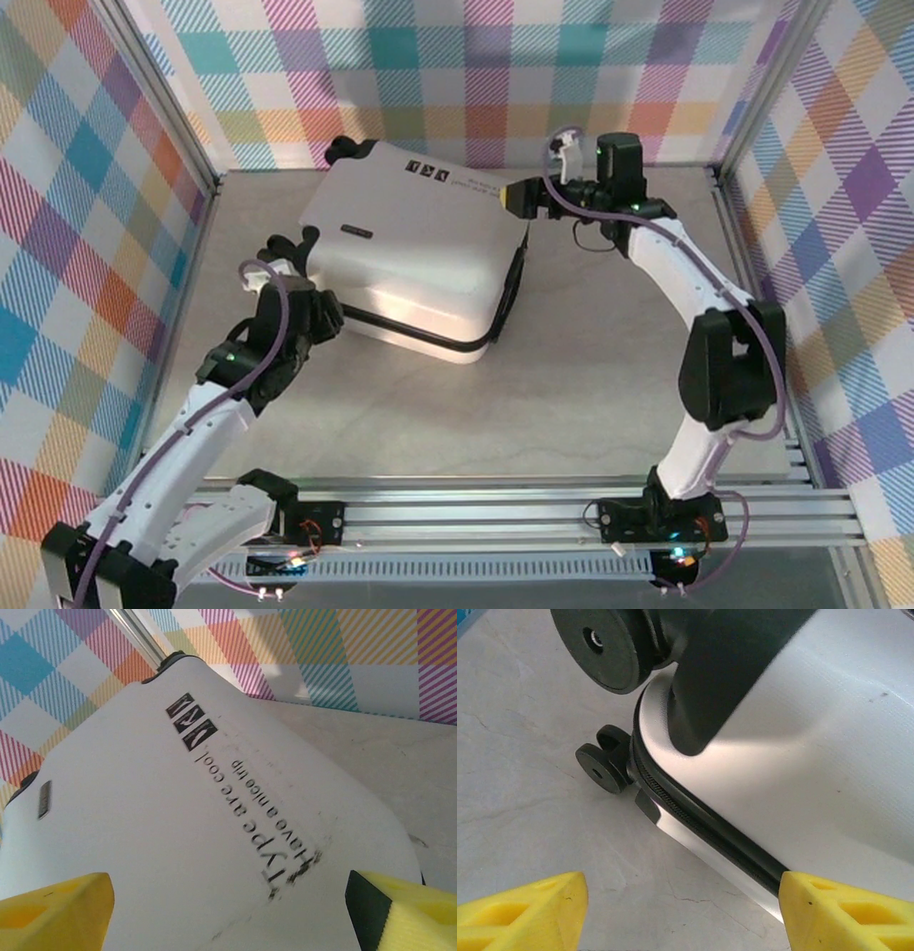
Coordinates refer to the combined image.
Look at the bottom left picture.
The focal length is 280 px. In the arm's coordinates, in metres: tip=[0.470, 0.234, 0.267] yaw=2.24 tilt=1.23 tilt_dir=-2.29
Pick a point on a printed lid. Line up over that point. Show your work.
Printed lid: at (214, 808)
Going straight down, the gripper lands at: (273, 917)
Error right in the image ≈ -0.026 m
Error up in the image ≈ 0.062 m
Image right, in the arm's axes = (cos(yaw), sin(yaw)) = (cos(2.24), sin(2.24)) = (-0.620, 0.784)
Image up, in the arm's axes = (-sin(yaw), cos(yaw)) = (-0.784, -0.620)
Move = error right × image right + error up × image up = -0.026 × (-0.620, 0.784) + 0.062 × (-0.784, -0.620) = (-0.032, -0.059) m
New position = tip + move = (0.470, 0.234) + (-0.032, -0.059) = (0.438, 0.175) m
Length of the move = √((-0.032)² + (-0.059)²) = 0.067 m
Already lined up (within 0.02 m)? 0.067 ≥ 0.02, so no
